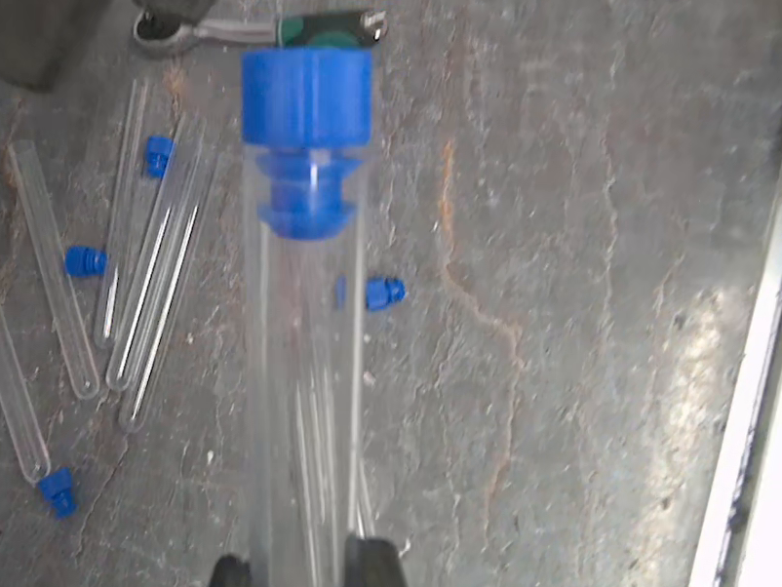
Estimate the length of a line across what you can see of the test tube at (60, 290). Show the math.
Physical span ≈ 15.5 cm
Edges: (20, 141), (89, 398)
Apparent span = sqrt((89 - 20)^2 + (398 - 141)^2) = 266 px
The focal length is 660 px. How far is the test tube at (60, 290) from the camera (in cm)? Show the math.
Distance from the camera = focal length * physical span / apparent span = 660 * 15.5 / 266 = 38.5 cm
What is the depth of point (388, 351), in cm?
33.3
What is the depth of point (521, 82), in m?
0.366
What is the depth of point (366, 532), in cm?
30.7
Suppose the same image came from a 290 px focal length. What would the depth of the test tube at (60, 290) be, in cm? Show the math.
Distance from the camera = focal length * physical span / apparent span = 290 * 15.5 / 266 = 16.9 cm
